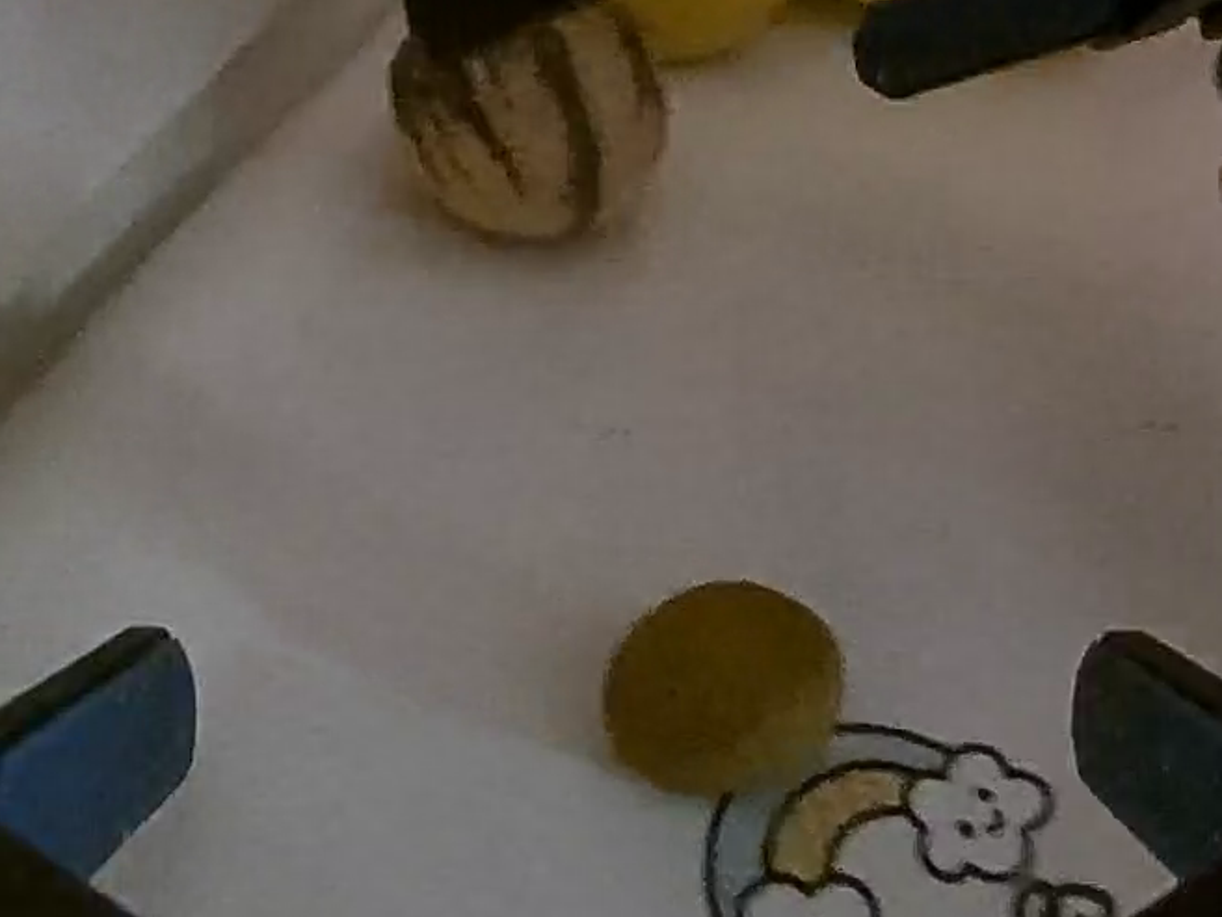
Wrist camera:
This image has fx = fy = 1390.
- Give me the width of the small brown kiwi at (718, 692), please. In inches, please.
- 1.2 inches
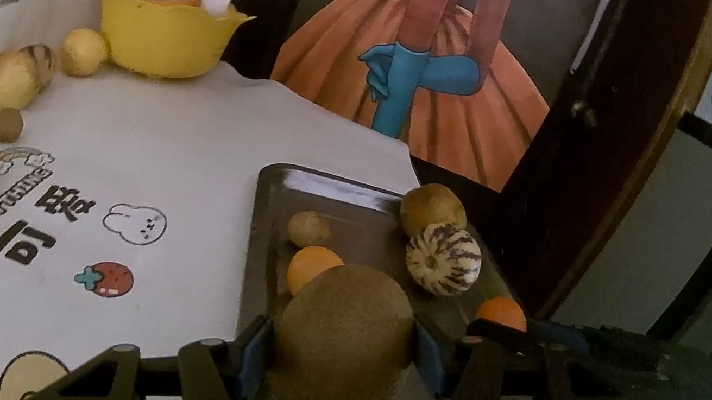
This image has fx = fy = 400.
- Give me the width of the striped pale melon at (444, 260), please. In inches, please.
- 1.9 inches
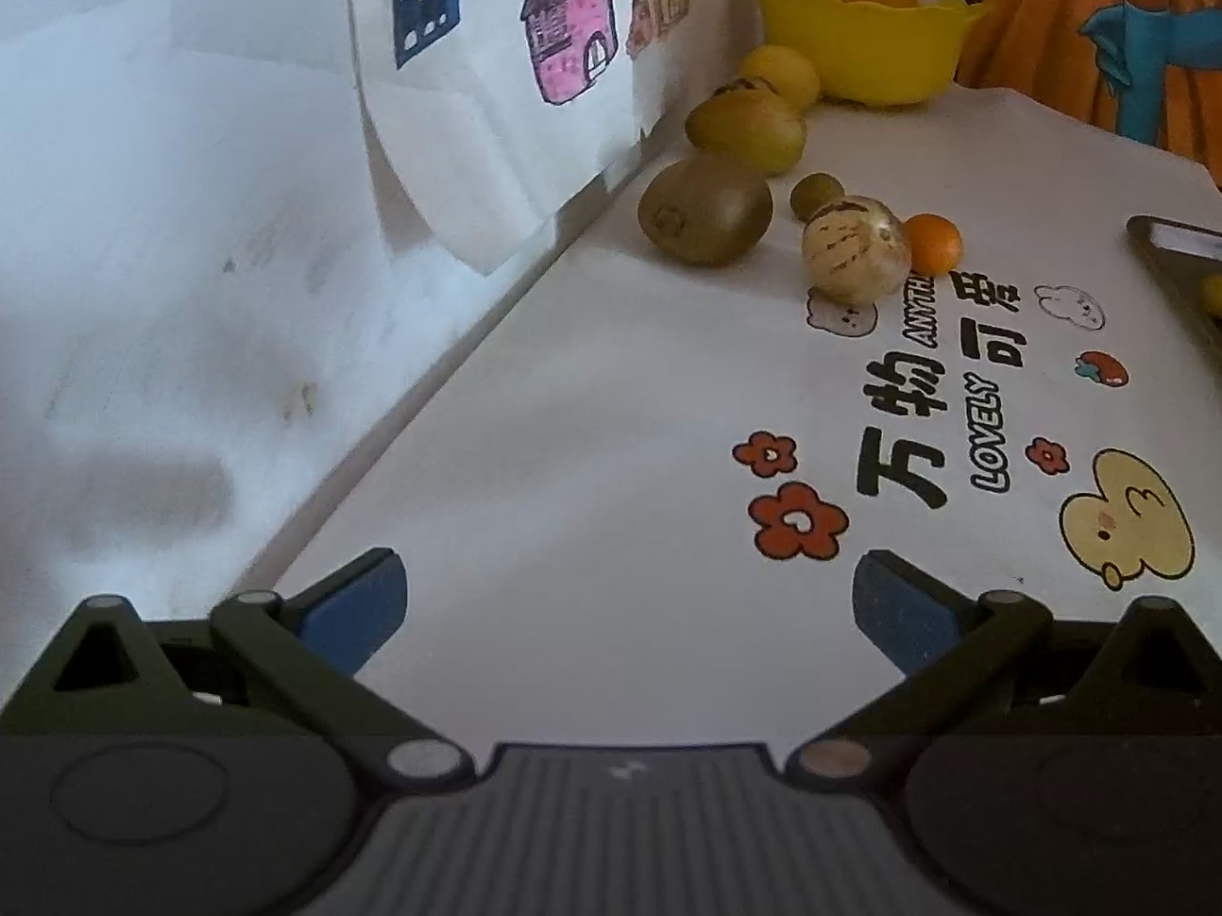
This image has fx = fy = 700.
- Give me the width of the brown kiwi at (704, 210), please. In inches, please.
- 2.1 inches
